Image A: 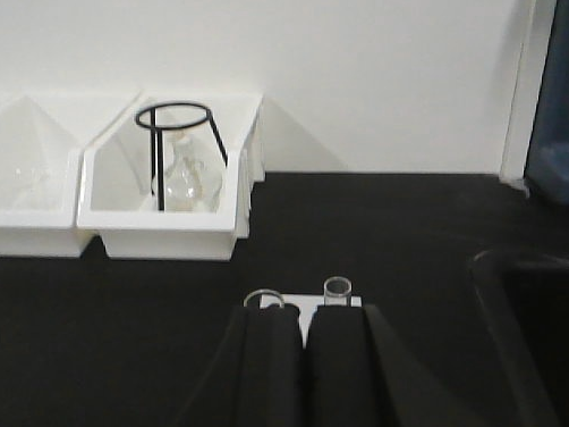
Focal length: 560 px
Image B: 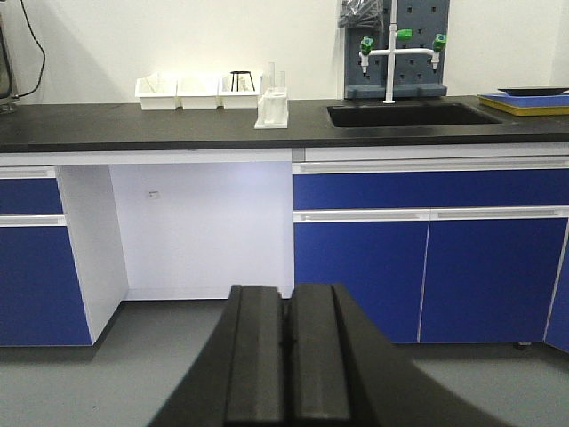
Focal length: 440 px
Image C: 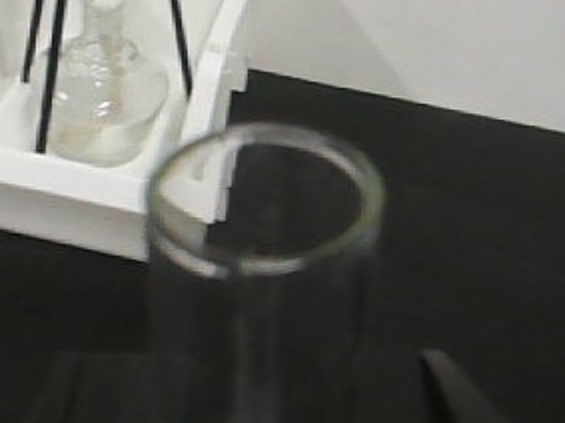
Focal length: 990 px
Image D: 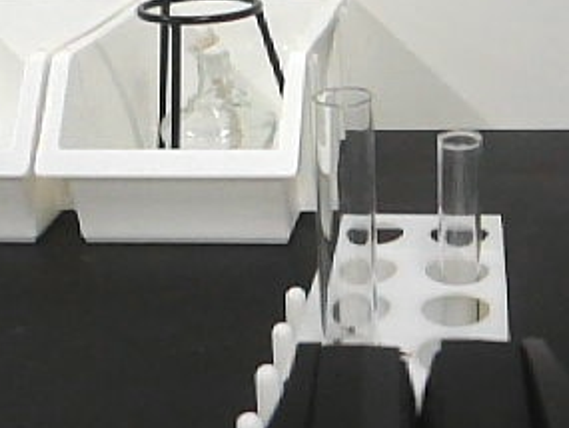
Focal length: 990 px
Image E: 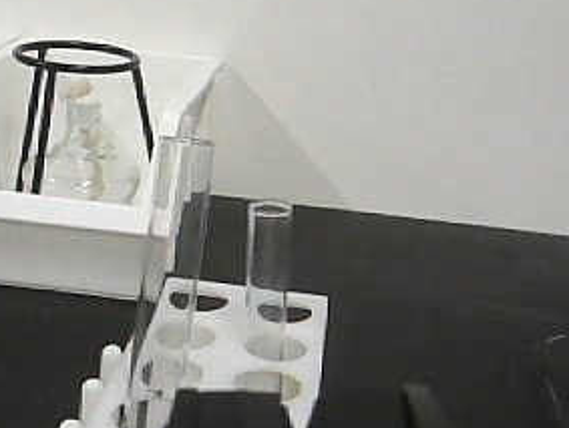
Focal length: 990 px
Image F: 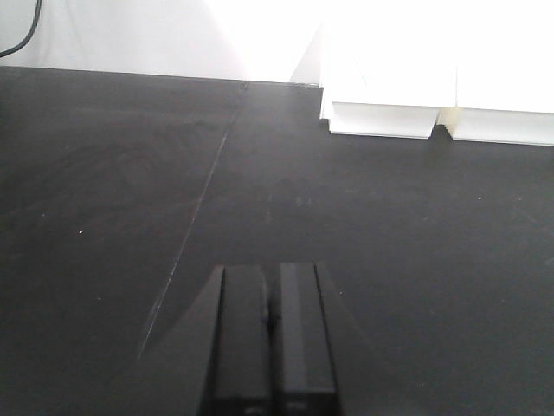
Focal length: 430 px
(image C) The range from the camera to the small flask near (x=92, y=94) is 54 centimeters.
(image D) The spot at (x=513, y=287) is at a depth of 54 centimeters.
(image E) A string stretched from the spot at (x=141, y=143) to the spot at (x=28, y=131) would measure 8 centimeters.
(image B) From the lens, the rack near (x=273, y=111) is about 133 centimeters away.
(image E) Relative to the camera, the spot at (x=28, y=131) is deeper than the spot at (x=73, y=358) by 14 centimeters.
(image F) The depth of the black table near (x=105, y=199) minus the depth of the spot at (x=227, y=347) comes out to 35 centimeters.
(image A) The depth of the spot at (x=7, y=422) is 42 centimeters.
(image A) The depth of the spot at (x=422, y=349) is 47 centimeters.
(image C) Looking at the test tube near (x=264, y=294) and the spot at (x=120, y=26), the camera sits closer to the test tube near (x=264, y=294).
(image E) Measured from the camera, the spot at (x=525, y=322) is 63 centimeters away.
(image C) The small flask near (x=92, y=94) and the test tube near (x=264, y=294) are 47 centimeters apart.
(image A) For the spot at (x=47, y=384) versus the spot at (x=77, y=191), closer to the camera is the spot at (x=47, y=384).
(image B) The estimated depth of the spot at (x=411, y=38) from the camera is 176 centimeters.
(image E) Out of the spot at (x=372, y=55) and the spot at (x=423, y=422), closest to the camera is the spot at (x=423, y=422).
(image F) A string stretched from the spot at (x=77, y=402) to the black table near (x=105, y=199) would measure 22 centimeters.
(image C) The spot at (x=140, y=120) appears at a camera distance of 56 centimeters.
